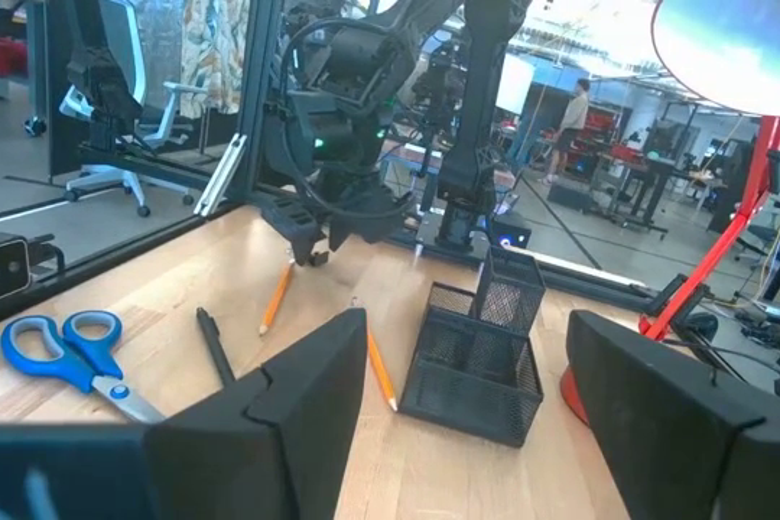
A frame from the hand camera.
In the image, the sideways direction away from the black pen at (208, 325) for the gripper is right.
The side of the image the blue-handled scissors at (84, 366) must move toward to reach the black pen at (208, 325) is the right.
